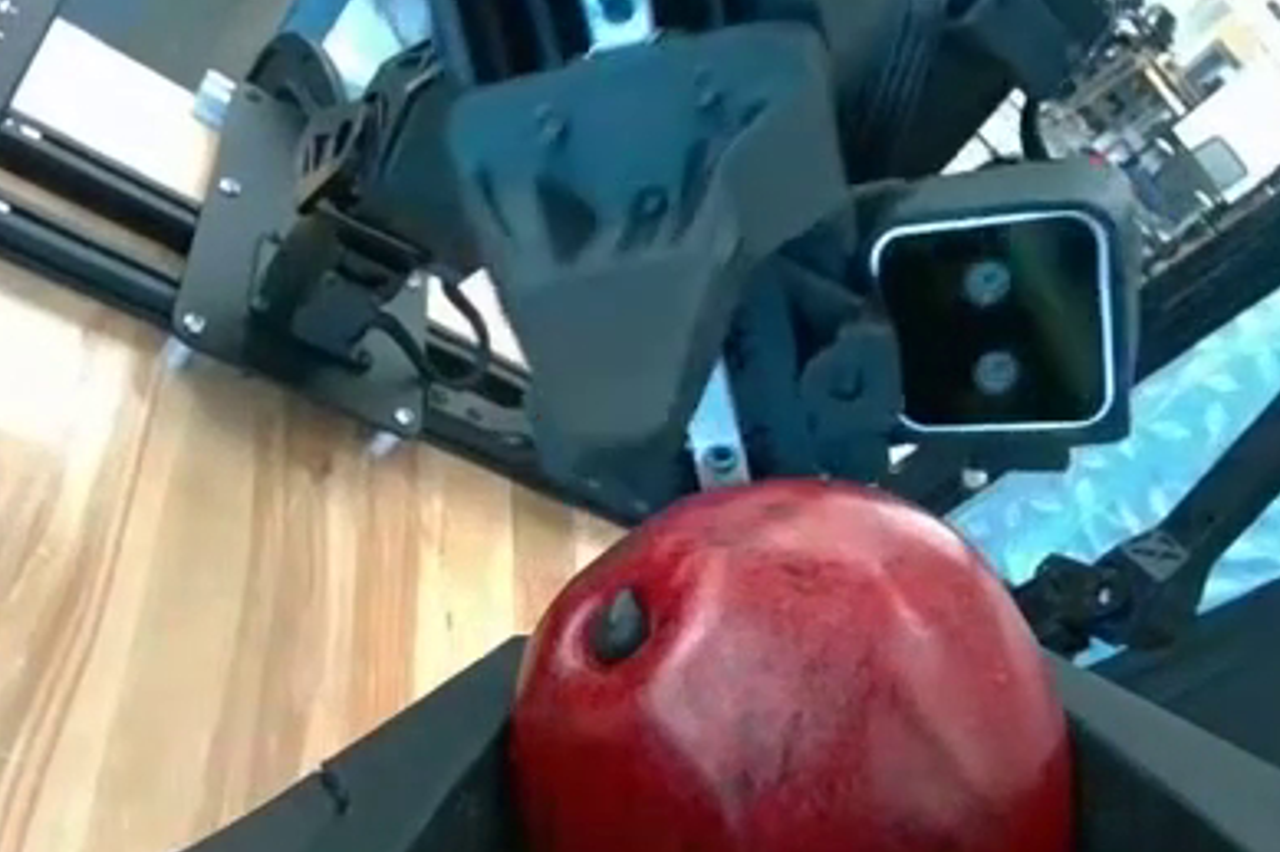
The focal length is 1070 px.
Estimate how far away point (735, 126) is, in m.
0.159
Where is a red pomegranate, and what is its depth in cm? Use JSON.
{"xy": [791, 758], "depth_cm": 7.7}
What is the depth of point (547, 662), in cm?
8.7
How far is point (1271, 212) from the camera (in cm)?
54.0
